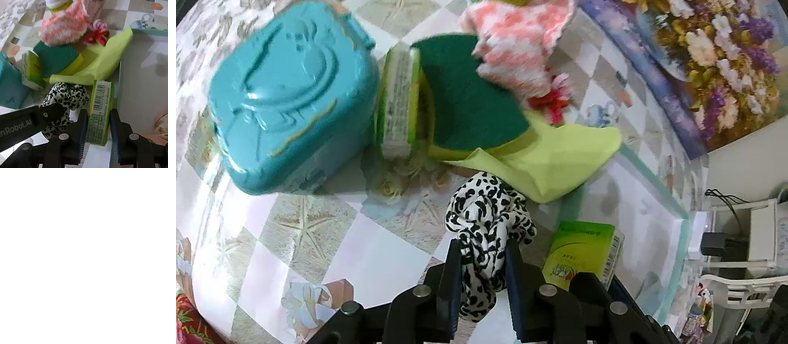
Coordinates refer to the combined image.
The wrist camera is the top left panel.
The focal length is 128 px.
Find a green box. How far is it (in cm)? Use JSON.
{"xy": [99, 111], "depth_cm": 11.4}
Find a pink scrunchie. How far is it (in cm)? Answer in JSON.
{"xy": [99, 25], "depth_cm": 22.3}
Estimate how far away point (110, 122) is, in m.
0.110
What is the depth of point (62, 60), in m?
0.202
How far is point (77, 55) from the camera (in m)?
0.202
